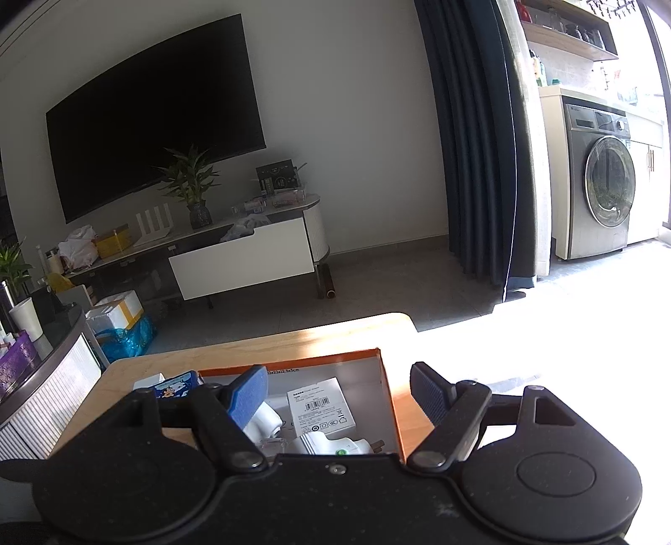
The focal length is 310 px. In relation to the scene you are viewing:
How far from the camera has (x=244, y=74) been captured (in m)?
1.19

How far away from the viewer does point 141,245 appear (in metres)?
1.34

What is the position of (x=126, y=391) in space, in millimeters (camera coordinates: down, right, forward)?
(159, -345, 409)

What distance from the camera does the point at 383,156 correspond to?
1450mm

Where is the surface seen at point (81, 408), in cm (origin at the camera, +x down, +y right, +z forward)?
(19.5, -44.1, 37.5)

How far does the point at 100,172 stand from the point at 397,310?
173.0cm

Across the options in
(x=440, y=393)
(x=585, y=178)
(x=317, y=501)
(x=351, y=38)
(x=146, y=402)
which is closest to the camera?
(x=317, y=501)

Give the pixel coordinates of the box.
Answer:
(388, 403)

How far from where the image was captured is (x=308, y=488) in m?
0.05

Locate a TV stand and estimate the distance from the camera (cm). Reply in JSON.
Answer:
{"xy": [239, 256], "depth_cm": 118.9}

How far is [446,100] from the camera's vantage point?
46.23 inches

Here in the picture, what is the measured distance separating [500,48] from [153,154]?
1.60 metres

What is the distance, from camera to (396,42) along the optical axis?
1165 mm

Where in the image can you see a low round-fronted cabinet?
(46,377)

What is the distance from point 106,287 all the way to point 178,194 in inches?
24.91

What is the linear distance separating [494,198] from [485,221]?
0.435ft

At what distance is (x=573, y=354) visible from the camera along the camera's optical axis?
2.575 feet

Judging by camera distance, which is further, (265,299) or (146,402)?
(265,299)

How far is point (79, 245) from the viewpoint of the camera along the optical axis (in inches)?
48.81

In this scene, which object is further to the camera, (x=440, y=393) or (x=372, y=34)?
(x=372, y=34)
